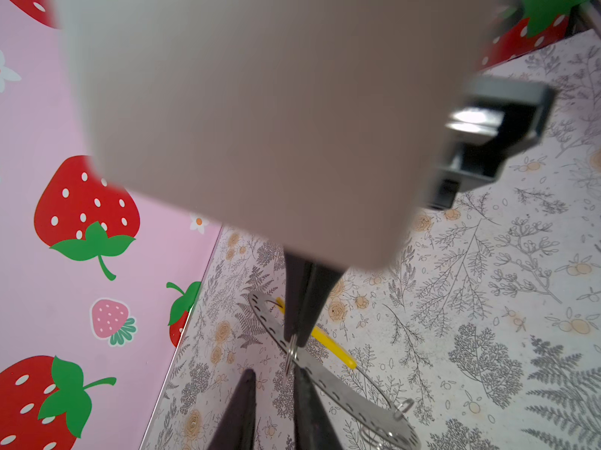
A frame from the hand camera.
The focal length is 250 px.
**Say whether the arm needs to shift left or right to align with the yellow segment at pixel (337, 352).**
right

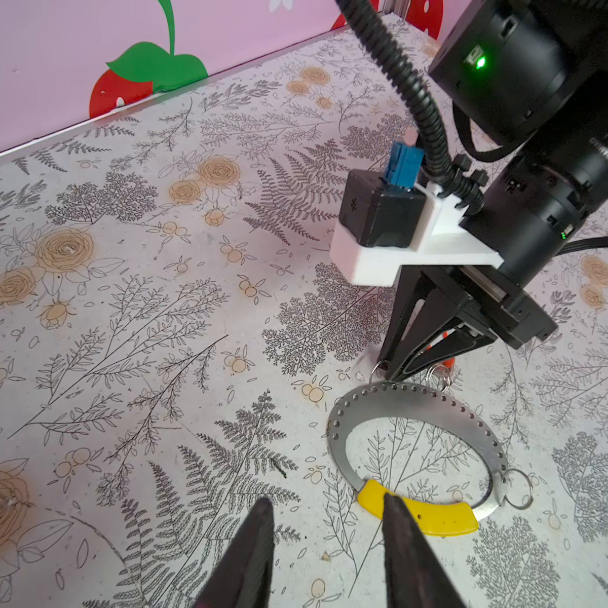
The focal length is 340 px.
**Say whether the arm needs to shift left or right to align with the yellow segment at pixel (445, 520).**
right

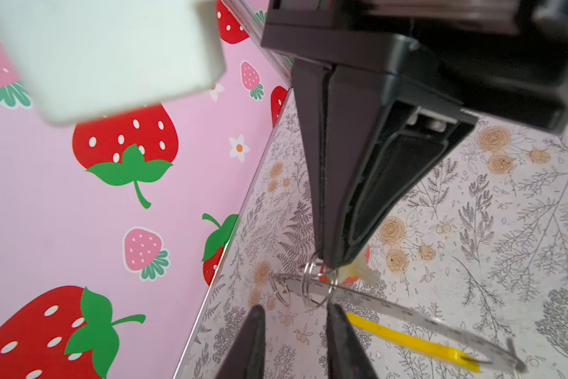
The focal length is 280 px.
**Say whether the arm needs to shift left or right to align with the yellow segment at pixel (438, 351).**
right

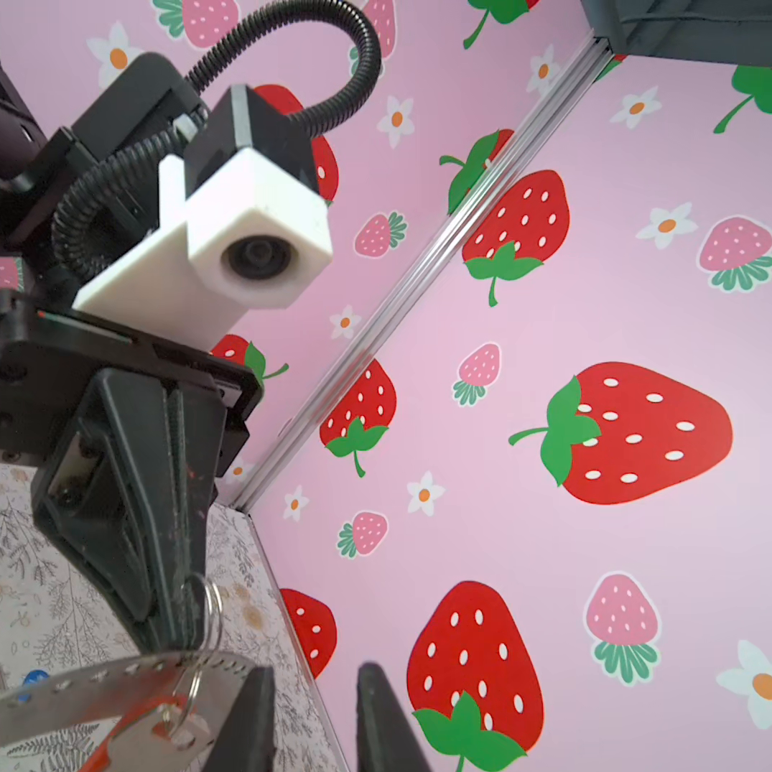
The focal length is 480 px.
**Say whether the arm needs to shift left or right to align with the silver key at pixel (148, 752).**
left

